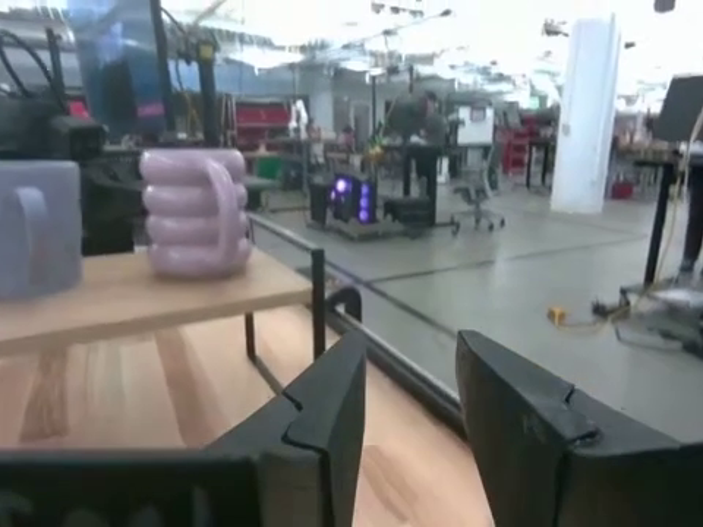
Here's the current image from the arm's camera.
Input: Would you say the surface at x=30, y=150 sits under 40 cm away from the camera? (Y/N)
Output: N
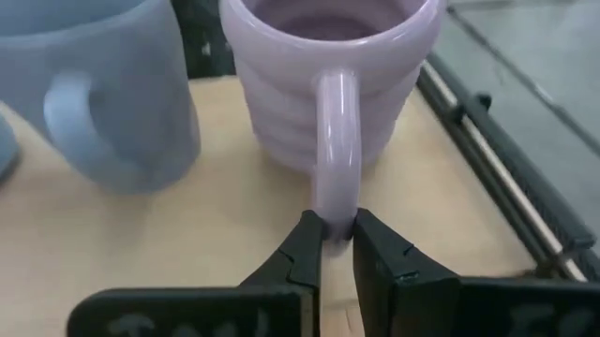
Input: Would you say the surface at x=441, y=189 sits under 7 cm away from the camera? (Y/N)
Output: N
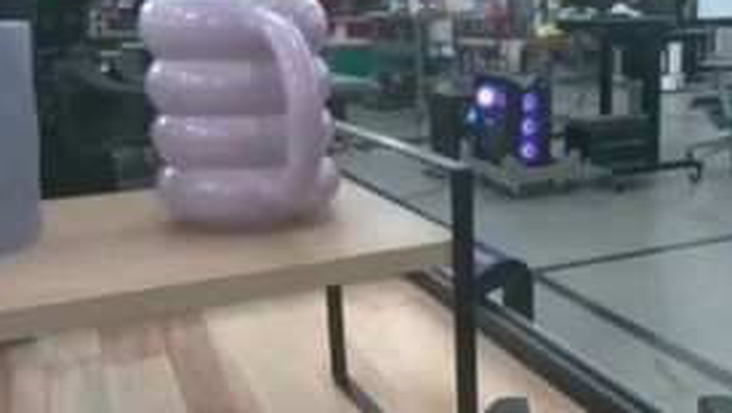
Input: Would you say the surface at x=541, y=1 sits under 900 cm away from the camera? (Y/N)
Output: Y
